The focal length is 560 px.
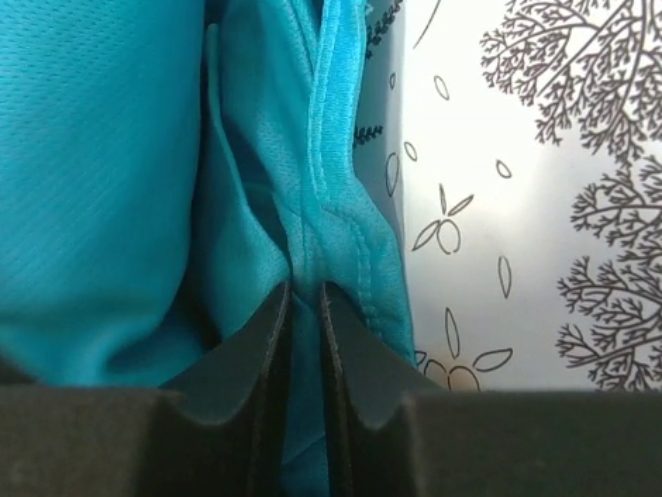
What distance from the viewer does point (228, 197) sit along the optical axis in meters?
0.14

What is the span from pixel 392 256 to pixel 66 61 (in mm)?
76

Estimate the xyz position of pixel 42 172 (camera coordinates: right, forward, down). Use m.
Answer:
(-0.054, 0.101, -0.014)

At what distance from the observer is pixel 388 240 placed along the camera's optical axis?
0.397 ft

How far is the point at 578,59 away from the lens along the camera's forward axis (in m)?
0.08

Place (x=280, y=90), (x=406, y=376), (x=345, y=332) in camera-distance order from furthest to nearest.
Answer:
(x=280, y=90) > (x=345, y=332) > (x=406, y=376)

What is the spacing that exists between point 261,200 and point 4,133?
0.06m

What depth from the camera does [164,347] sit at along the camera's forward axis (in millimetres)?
143

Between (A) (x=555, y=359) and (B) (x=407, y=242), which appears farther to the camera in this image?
(B) (x=407, y=242)

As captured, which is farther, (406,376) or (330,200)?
(330,200)

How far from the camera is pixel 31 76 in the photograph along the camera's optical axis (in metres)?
0.10

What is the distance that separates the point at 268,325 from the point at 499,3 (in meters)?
0.07

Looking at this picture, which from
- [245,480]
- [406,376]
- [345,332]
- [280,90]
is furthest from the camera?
[280,90]

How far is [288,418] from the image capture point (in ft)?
0.46

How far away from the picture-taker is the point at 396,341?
12.5cm

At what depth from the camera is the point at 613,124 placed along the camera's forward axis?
81 mm

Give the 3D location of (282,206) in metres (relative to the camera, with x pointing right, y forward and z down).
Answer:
(-0.012, 0.134, -0.010)

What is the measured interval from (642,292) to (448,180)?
4.1 cm

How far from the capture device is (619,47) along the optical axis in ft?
0.26

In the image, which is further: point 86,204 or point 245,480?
point 86,204

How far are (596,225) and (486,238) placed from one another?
0.072 feet

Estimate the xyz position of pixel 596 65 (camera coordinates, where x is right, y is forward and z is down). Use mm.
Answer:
(39, 81, -27)
